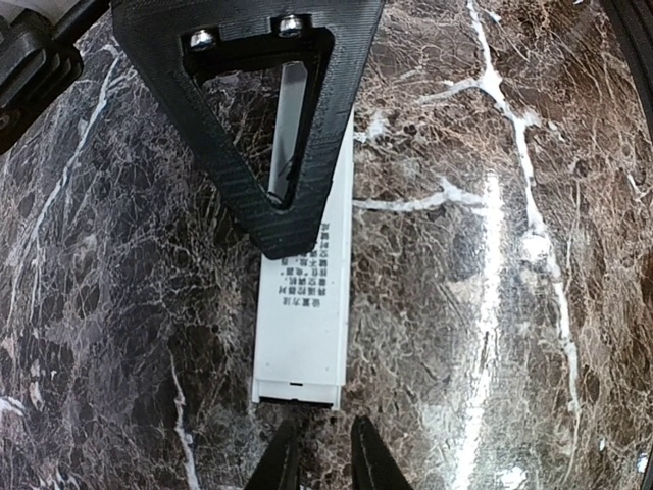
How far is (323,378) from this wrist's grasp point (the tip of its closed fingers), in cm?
1.6

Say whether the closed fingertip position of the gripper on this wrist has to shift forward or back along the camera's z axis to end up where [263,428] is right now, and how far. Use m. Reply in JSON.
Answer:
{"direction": "forward", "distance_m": 0.033}

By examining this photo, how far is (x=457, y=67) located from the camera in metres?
0.151

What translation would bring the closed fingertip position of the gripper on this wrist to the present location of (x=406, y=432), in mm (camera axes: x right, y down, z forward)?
(32, 18, 28)

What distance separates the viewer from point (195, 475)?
123 millimetres

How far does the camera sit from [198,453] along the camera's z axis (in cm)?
12.5

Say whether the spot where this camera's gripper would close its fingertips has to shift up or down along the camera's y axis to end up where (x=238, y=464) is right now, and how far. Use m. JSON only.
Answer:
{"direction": "down", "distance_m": 0.036}

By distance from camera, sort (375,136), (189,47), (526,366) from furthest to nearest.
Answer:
1. (375,136)
2. (526,366)
3. (189,47)

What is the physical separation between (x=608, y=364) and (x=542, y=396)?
0.130 feet

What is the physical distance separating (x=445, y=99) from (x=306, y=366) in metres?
0.131

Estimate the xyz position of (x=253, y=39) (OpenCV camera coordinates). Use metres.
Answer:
(-0.015, -0.049, 0.072)

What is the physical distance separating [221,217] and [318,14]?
9.6cm

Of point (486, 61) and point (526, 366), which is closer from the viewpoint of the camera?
point (526, 366)

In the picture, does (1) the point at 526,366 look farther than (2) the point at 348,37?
Yes

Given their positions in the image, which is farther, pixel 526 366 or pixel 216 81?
pixel 216 81

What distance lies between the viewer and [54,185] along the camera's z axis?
0.527 feet

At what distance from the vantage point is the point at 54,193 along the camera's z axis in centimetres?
16.0

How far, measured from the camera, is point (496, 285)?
128 mm

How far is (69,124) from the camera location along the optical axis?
0.169 metres

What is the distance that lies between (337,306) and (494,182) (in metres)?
0.090

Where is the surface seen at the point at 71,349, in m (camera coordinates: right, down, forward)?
(-0.122, 0.051, 0.139)

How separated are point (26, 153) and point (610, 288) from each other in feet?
1.121

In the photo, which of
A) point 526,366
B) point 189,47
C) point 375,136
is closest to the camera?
point 189,47

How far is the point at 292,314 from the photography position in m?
0.105

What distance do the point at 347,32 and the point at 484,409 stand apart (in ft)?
0.454

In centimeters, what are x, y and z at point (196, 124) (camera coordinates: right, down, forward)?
(-3.0, -3.0, 7.9)

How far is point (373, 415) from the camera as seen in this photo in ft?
0.402
